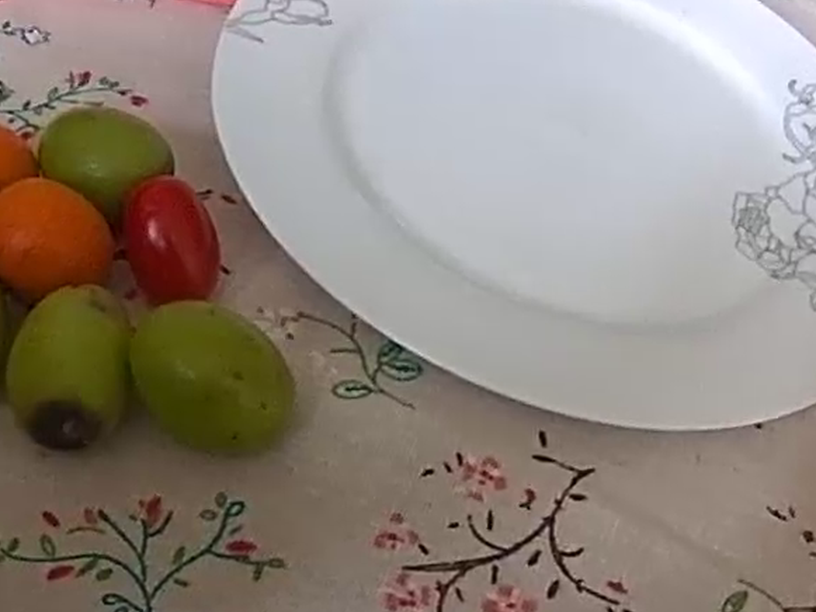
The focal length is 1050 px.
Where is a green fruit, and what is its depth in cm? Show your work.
Location: (208, 372)
Endpoints: (148, 315), (274, 441)
Size in pixels = √((274 − 148)² + (441 − 315)²) = 178 px
Actual size ≈ 3.7 cm
Depth = focal length × actual size ÷ size in pixels = 1050 × 3.7 ÷ 178 = 21.8 cm
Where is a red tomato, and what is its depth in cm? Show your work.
Location: (169, 233)
Endpoints: (124, 245), (215, 232)
Size in pixels = √((215 − 124)² + (245 − 232)²) = 92 px
Actual size ≈ 2.1 cm
Depth = focal length × actual size ÷ size in pixels = 1050 × 2.1 ÷ 92 = 24.0 cm
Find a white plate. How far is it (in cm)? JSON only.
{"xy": [575, 170], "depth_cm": 27.9}
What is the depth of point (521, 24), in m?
0.311
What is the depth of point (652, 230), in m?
0.270
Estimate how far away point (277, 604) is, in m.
0.207
